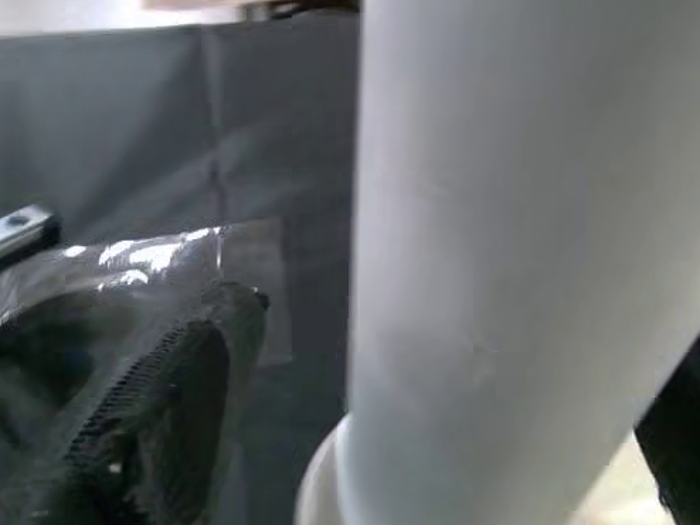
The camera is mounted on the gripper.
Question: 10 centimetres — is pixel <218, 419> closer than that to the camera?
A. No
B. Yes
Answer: B

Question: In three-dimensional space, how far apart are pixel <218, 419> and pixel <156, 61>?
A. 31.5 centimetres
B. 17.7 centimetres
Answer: A

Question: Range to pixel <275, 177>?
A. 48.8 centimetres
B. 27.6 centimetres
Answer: B

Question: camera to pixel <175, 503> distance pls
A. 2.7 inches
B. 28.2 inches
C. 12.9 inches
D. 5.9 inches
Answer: A

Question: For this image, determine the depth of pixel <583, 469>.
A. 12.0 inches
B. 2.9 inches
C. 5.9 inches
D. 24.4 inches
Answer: B

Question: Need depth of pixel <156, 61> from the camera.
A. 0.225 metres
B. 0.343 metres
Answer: B

